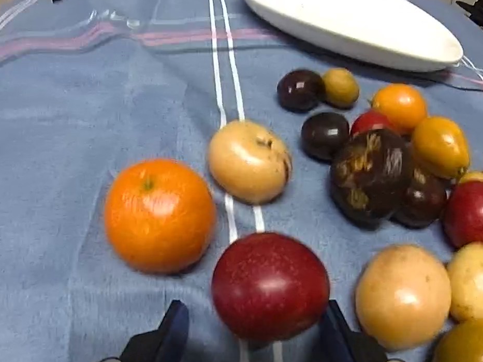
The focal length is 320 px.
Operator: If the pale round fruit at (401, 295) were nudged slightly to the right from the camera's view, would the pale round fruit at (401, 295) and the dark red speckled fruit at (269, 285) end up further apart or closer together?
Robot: further apart
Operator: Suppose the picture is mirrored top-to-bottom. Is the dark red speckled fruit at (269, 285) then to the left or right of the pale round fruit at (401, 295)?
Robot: left
